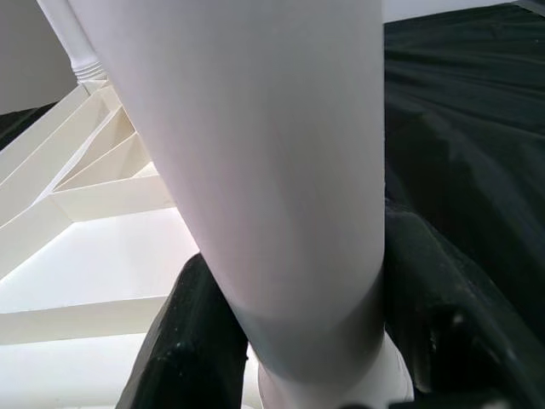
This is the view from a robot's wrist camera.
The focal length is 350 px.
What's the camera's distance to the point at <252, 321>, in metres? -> 0.064 metres
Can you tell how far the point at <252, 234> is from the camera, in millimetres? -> 53 millimetres
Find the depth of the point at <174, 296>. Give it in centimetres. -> 6.6 centimetres
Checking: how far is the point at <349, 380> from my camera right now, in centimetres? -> 7.5 centimetres
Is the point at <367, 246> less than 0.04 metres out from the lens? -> No
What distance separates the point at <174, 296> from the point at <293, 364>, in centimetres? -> 2.8 centimetres
